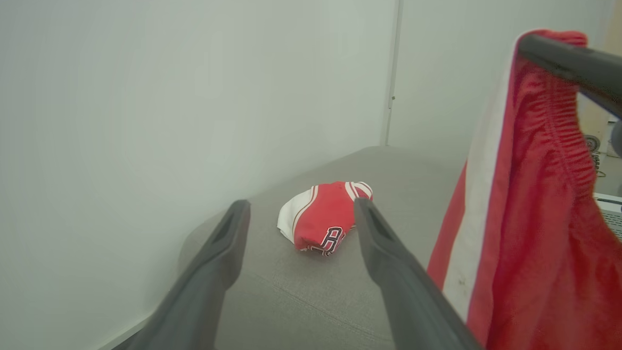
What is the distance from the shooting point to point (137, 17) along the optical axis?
1.540 feet

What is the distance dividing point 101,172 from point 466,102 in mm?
1406

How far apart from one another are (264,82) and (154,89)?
1.048 ft

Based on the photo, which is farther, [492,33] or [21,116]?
[492,33]

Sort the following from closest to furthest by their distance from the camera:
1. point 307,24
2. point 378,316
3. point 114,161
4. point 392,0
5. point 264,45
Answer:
point 378,316 < point 114,161 < point 264,45 < point 307,24 < point 392,0

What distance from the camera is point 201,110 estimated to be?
634 millimetres

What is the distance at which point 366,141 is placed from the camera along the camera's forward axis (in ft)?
5.120

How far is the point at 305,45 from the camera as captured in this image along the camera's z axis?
0.872 meters

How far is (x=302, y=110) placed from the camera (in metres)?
0.962

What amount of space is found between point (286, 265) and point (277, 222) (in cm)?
11.2

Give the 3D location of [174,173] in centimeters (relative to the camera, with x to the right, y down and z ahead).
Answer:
(-33.0, -0.2, 62.4)

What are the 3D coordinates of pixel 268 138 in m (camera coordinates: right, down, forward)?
(-0.141, -0.119, 0.853)

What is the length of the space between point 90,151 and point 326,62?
2.682ft

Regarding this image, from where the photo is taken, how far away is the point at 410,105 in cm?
141.7

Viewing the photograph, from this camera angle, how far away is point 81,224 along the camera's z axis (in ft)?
1.596

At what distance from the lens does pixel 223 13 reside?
0.604m

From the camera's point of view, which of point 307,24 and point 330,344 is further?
point 307,24

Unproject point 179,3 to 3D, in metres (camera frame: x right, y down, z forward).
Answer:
(-0.274, -0.358, 0.522)

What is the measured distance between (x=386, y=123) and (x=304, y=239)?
1.290m

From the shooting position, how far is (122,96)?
0.489 meters

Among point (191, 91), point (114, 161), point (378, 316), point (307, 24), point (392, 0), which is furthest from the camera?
point (392, 0)

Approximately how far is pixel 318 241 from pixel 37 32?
540 mm

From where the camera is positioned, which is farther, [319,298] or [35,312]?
[35,312]
